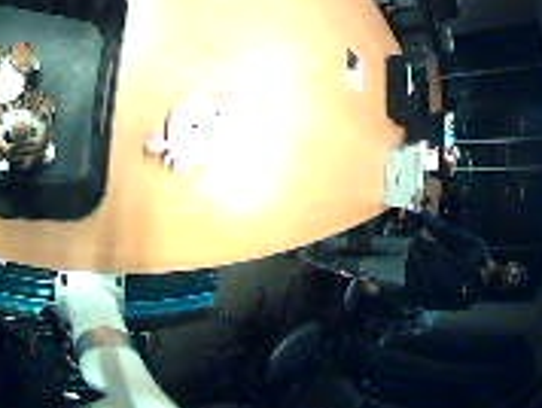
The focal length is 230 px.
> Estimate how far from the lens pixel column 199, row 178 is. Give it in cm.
Estimated at 45 centimetres.
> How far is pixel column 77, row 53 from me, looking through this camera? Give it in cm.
It's 22 centimetres away.
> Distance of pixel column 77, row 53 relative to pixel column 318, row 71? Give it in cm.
Roughly 68 centimetres in a straight line.
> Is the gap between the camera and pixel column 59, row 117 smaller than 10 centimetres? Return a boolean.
false
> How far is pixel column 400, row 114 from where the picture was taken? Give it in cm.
I'd say 116 centimetres.
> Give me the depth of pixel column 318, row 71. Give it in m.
Close to 0.65 metres.
